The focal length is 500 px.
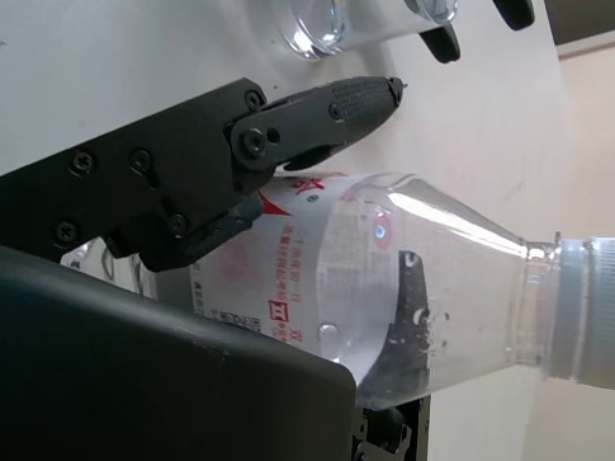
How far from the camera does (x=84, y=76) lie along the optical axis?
0.640 feet

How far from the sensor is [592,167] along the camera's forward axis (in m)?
0.801

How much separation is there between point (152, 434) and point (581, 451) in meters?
0.786

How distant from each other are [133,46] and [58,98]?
41 millimetres

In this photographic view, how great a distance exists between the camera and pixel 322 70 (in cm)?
30.2

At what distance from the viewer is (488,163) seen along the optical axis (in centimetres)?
52.0

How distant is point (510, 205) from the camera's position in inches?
22.55

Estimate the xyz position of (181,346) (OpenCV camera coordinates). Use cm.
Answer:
(-1.6, 1.4, 6.2)

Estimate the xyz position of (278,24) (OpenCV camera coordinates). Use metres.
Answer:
(-0.016, -0.111, 0.272)

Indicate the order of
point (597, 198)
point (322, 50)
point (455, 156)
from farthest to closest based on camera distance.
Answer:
point (597, 198) > point (455, 156) > point (322, 50)

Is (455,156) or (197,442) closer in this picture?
(197,442)

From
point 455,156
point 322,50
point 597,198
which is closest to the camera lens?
point 322,50

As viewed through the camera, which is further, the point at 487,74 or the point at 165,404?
the point at 487,74

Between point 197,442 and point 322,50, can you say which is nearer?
point 197,442

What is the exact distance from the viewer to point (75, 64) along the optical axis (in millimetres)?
192

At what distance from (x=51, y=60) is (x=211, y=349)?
0.543 feet

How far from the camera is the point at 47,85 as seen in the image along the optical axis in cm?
18.5

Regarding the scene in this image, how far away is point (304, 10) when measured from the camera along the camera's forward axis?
26.2cm

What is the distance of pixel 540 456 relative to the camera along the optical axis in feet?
2.251

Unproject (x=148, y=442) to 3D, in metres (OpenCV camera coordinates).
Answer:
(-0.019, 0.025, 0.059)

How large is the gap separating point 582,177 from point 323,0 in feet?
2.314

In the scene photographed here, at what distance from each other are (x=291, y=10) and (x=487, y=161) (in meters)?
0.322

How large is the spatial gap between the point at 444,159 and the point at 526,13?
0.448ft
